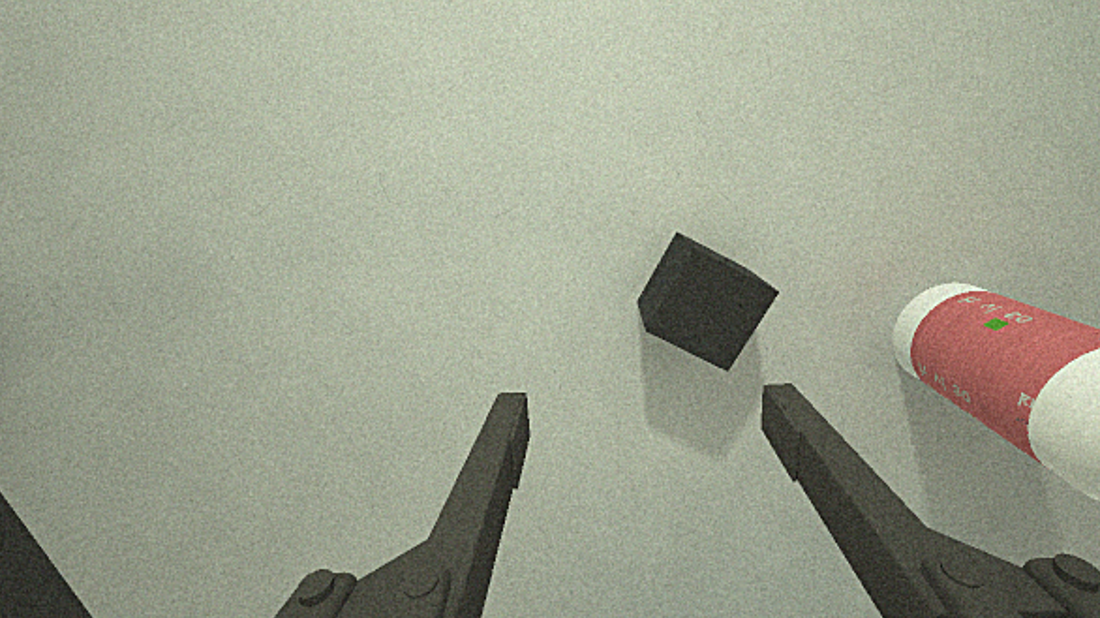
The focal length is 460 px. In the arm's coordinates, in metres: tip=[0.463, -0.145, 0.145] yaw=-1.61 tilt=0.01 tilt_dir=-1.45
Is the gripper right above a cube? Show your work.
Cube: pixel (704, 301)
Spot straight below the gripper: (617, 280)
Error right in the image ≈ 0.036 m
Error up in the image ≈ 0.000 m
Image right, in the arm's axes = (cos(yaw), sin(yaw)) = (cos(-1.61), sin(-1.61)) = (-0.039, -0.999)
Image up, in the arm's axes = (-sin(yaw), cos(yaw)) = (0.999, -0.039)
Move = error right × image right + error up × image up = 0.036 × (-0.039, -0.999) + 0.000 × (0.999, -0.039) = (-0.001, -0.036) m
Target = tip + move = (0.463, -0.145) + (-0.001, -0.036) = (0.462, -0.181) m
Length of the move = √((-0.001)² + (-0.036)²) = 0.036 m
Lined up (within 0.02 m)? 0.036 ≥ 0.02, so no
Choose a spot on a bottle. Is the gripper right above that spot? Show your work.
Bottle: pixel (1055, 391)
Spot straight below the gripper: (617, 280)
Error right in the image ≈ 0.152 m
Error up in the image ≈ -0.025 m
Image right, in the arm's axes = (cos(yaw), sin(yaw)) = (cos(-1.61), sin(-1.61)) = (-0.039, -0.999)
Image up, in the arm's axes = (-sin(yaw), cos(yaw)) = (0.999, -0.039)
Move = error right × image right + error up × image up = 0.152 × (-0.039, -0.999) + (-0.025) × (0.999, -0.039) = (-0.031, -0.151) m
Target = tip + move = (0.463, -0.145) + (-0.031, -0.151) = (0.432, -0.296) m
Length of the move = √((-0.031)² + (-0.151)²) = 0.154 m
Lined up (within 0.02 m)? 0.154 ≥ 0.02, so no
